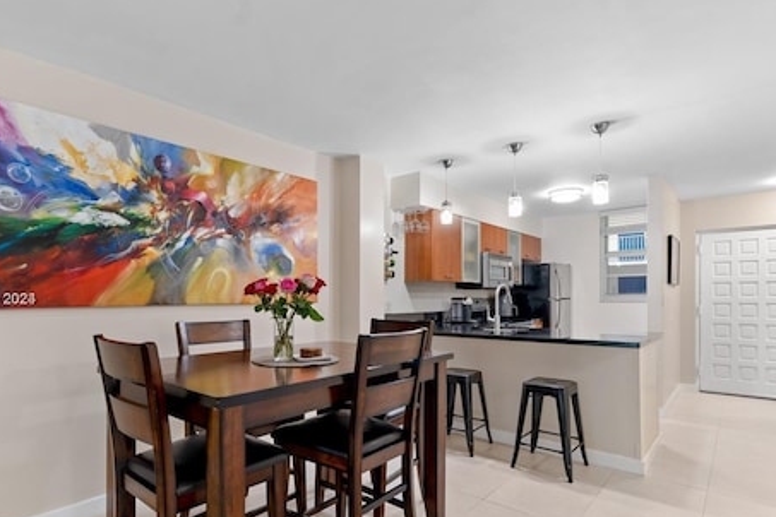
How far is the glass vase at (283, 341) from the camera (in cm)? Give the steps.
Endpoints: (283, 317), (283, 360)
Physical size ≈ 19.4 cm
Size in pixels = 360 − 317 = 43 px
Focal length ≈ 470 px
Distance = focal length × physical size ÷ size in pixels = 470 × 19.4 ÷ 43 = 212.0 cm
